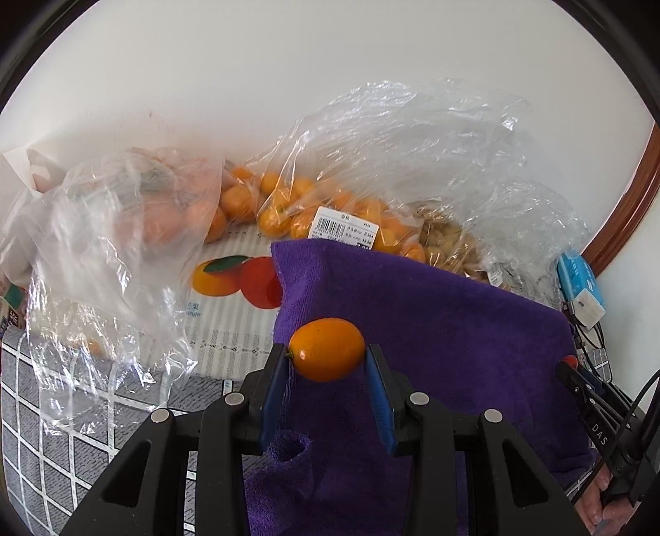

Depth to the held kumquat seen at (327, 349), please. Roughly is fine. 107mm
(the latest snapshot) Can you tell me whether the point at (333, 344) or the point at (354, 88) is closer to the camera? The point at (333, 344)
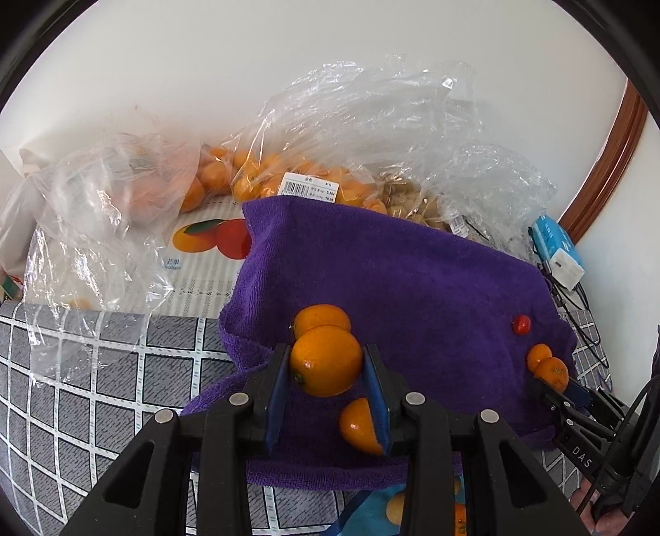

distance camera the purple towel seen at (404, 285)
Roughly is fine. 220mm
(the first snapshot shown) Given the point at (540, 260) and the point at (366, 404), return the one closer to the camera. The point at (366, 404)
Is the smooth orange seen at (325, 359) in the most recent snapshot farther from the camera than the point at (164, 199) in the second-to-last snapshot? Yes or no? No
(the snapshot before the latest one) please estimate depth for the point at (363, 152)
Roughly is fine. 217mm
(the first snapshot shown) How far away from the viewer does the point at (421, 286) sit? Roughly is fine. 201mm
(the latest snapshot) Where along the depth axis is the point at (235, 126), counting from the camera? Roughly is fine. 252mm
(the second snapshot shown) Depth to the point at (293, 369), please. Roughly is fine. 104mm
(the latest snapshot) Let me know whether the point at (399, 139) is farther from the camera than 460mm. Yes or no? No
